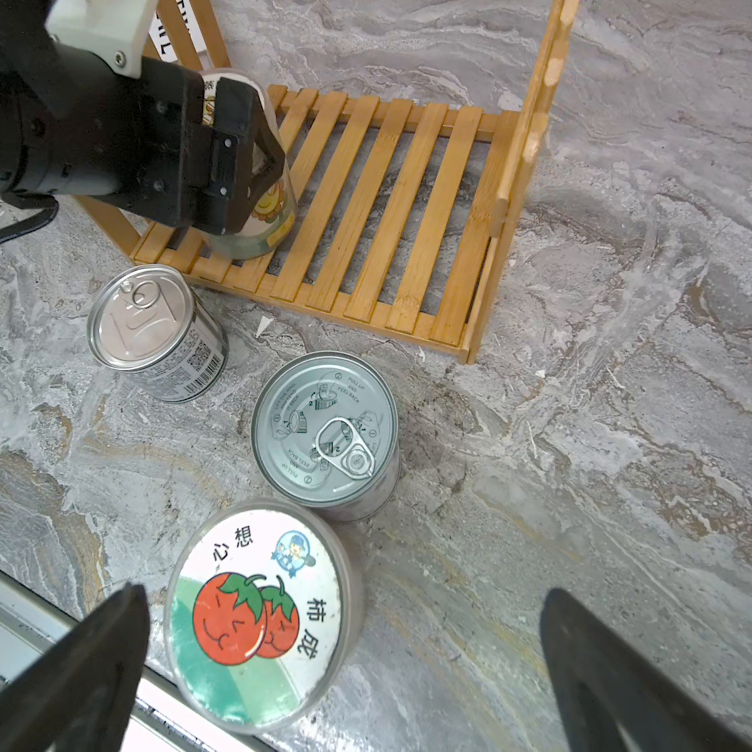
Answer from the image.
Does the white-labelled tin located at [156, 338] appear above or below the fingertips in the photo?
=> In the photo, the white-labelled tin located at [156, 338] is above the fingertips.
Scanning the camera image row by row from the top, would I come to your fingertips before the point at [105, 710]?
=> Yes.
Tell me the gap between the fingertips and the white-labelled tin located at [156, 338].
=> Close to 229 mm.
